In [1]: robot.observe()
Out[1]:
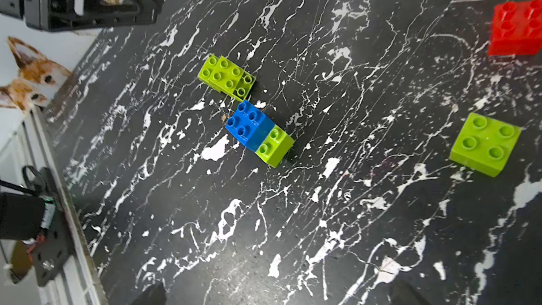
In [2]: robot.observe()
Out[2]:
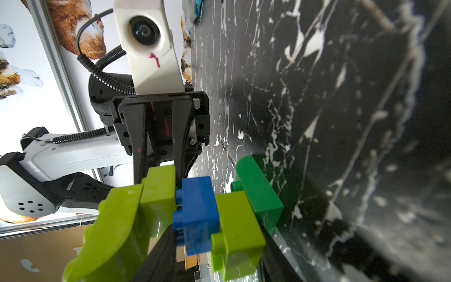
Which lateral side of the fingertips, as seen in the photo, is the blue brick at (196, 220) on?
left
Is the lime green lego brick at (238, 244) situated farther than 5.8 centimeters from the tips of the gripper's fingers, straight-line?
no
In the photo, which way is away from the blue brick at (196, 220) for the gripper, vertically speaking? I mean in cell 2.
down
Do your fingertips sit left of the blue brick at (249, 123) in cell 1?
no
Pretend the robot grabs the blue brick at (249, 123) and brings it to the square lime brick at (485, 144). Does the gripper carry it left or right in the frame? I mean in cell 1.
right
